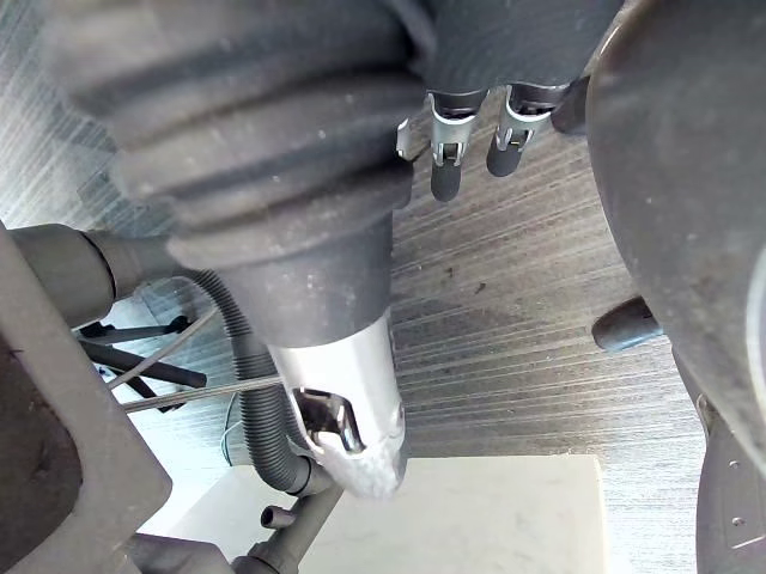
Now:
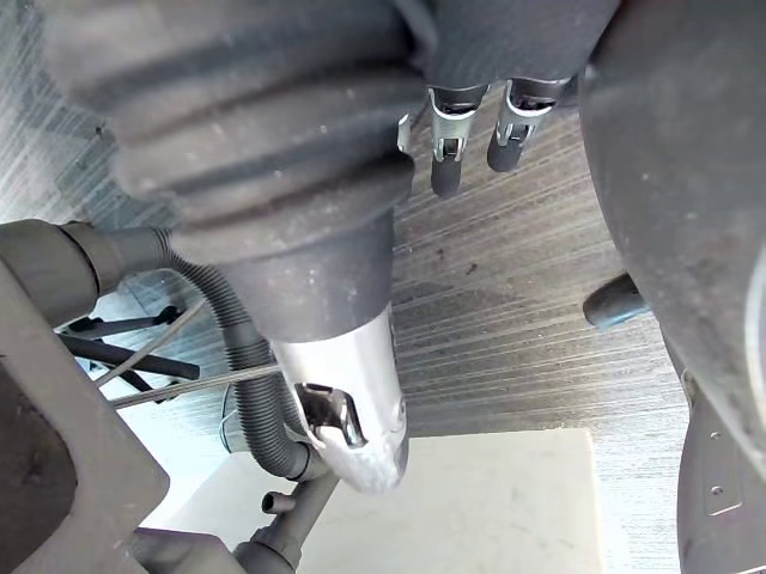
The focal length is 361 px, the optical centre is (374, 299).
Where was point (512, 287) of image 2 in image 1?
[521, 308]
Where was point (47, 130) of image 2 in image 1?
[73, 143]
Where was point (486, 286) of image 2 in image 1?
[494, 306]
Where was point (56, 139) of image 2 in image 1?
[82, 151]
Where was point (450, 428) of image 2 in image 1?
[455, 450]
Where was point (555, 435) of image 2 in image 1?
[563, 461]
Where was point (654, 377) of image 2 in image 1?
[664, 404]
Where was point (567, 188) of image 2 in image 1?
[577, 211]
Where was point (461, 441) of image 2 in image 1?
[465, 464]
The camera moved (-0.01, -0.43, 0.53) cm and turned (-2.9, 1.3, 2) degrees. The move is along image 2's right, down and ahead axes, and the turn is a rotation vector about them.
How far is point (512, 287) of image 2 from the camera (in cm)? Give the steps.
Same point in image 1: (521, 308)
Lens distortion: small
Without the rotation = (521, 308) rotated by (2.9, -1.3, -2) degrees = (511, 285)
Disparity in y = 285 - 287 = -2 px, too small to triangulate
Depth by eye ~ 65.2 cm
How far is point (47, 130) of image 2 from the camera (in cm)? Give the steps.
Same point in image 1: (73, 143)
Lens distortion: small
Without the rotation = (73, 143) rotated by (2.9, -1.3, -2) degrees = (46, 129)
Disparity in x = 46 - 47 = -1 px, too small to triangulate
Depth by eye ~ 86.1 cm
